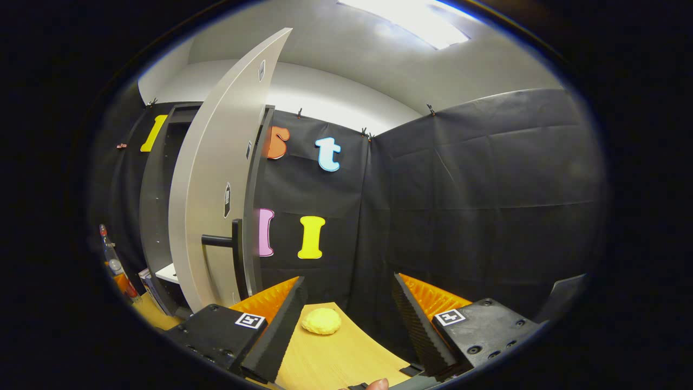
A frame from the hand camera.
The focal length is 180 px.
Give me the depth of the spot at [286, 102].
A. 87.1 inches
B. 180.8 inches
C. 42.0 inches
C.
Tell me how far into the scene the spot at [342, 234] sits, measured from the camera.
A. 75.6 inches
B. 45.8 inches
B.
Which of these two is further from the camera: the spot at [276, 156], the spot at [371, 205]?
A. the spot at [371, 205]
B. the spot at [276, 156]
A.
Depth of the spot at [379, 215] from the viewer?
A. 74.4 inches
B. 132.9 inches
C. 41.6 inches
C.
Please tell me the depth of the spot at [313, 213] as seen from the camera.
A. 42.2 inches
B. 19.4 inches
A.
Could you estimate how far the spot at [377, 262] is from the camera?
A. 135.4 inches
B. 39.4 inches
C. 73.1 inches
B.
What's the distance between the spot at [371, 205] and the spot at [379, 215]?
A. 1.4 inches
B. 4.7 inches
C. 2.6 inches
B.
